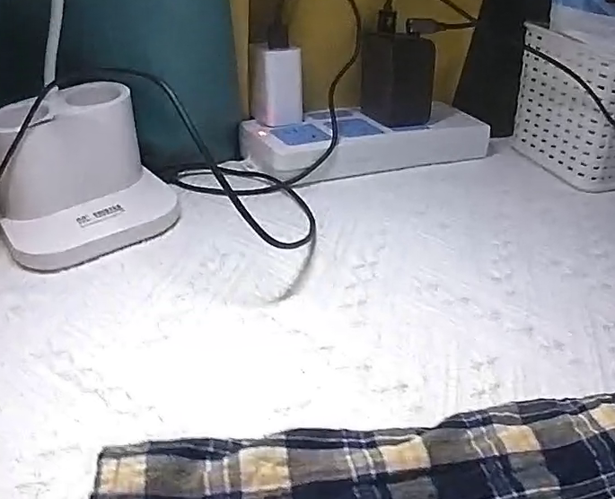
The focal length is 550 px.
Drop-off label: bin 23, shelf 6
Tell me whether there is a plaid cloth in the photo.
Yes, there is a plaid cloth along the bottom edge.

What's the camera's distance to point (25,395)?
0.203m

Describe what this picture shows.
A white patterned surface holds a white stand with a round opening, black cables, a power strip with adapters plugged in, a white perforated basket and a checked cloth.

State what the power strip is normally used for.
Powering several electrical devices

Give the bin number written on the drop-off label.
Bin 23

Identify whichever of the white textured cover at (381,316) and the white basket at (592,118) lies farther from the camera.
The white basket

